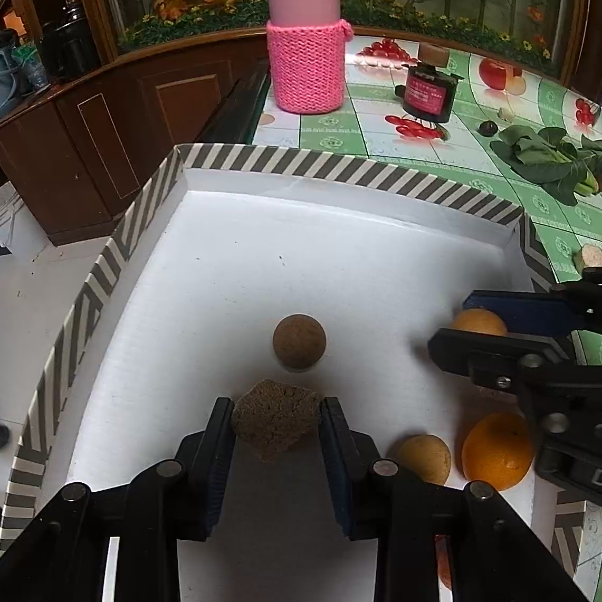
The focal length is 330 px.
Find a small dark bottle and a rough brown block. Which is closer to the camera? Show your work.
Small dark bottle: at (425, 94), depth ~ 25.5 cm
Rough brown block: at (275, 418), depth ~ 10.7 cm
Compare the depths: 10.7 < 25.5
Answer: rough brown block
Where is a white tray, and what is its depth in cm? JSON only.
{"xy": [345, 180], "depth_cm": 17.2}
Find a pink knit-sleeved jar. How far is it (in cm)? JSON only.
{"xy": [305, 46], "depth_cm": 21.6}
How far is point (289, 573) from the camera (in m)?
0.10
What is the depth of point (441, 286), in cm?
16.2
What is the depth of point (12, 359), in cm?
101.5
